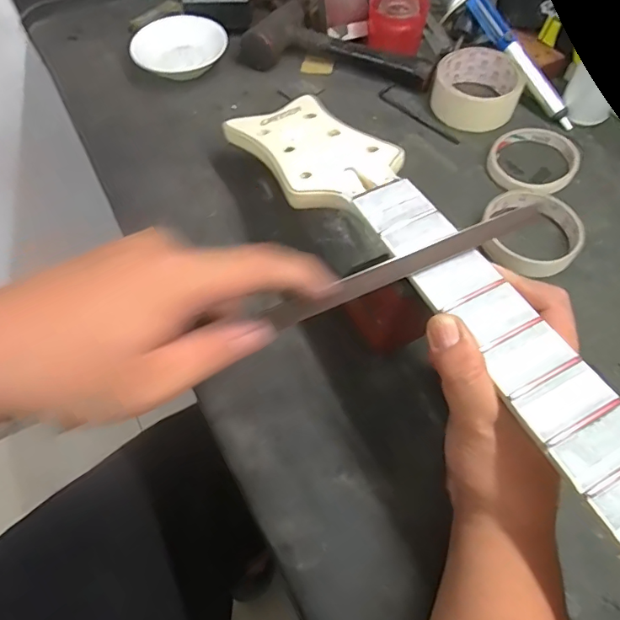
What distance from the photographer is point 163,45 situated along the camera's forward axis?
0.537 m

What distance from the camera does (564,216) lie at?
42.0 centimetres

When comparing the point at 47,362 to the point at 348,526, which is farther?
the point at 348,526

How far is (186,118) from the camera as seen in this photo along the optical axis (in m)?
0.504

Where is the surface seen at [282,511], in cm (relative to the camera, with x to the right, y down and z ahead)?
(-1.8, 13.3, 30.7)

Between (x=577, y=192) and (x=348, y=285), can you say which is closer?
(x=348, y=285)

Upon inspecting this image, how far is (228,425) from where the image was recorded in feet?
1.106

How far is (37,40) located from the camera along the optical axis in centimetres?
57.7

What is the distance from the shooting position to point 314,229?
438mm

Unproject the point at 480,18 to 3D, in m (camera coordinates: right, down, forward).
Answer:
(0.194, -0.331, 0.531)

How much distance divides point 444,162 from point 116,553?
0.485 meters

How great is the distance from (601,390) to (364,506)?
0.160m

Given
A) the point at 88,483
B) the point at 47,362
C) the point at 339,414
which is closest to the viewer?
the point at 47,362

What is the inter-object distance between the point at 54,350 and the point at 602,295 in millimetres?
399

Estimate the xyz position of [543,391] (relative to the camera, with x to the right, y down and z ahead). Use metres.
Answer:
(0.117, 0.041, 0.234)

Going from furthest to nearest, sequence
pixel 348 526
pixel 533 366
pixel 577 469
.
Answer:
pixel 348 526
pixel 533 366
pixel 577 469

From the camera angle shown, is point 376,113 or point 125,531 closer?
point 125,531

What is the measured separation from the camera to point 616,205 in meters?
0.440

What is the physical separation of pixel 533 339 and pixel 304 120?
0.913ft

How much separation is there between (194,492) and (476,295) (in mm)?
344

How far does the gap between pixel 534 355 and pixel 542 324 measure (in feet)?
0.066

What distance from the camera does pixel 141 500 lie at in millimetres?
462

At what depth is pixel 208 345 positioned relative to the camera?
0.738 ft
